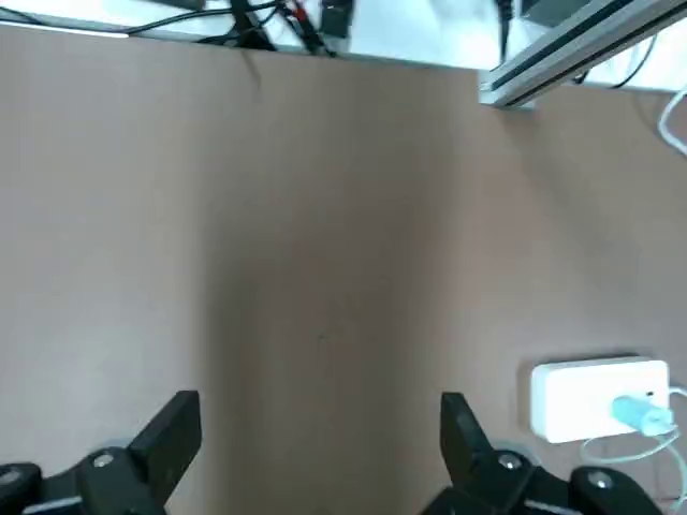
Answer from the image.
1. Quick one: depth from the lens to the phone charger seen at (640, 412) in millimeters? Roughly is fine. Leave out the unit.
481
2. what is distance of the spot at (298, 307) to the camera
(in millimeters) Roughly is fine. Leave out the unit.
440
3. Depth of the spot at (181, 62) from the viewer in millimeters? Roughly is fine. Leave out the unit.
412
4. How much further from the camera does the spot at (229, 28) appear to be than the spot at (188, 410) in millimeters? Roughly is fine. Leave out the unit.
295
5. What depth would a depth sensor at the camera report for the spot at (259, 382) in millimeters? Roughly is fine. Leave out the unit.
429
